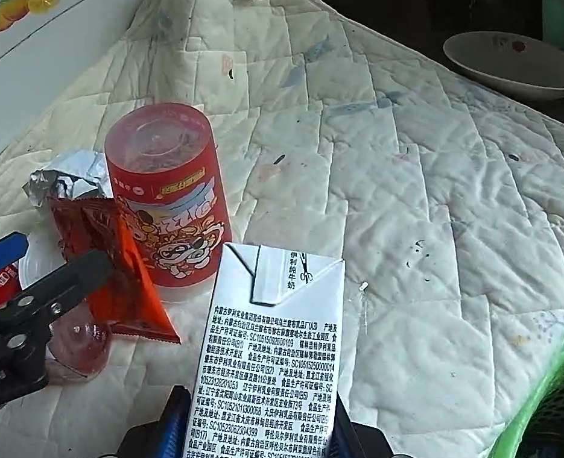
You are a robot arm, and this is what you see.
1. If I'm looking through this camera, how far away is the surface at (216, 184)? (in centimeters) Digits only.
20.2
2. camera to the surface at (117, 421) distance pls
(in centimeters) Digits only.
20.2
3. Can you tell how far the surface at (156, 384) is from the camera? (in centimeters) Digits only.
21.5
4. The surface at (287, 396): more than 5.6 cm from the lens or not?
Yes
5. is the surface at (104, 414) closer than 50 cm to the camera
Yes
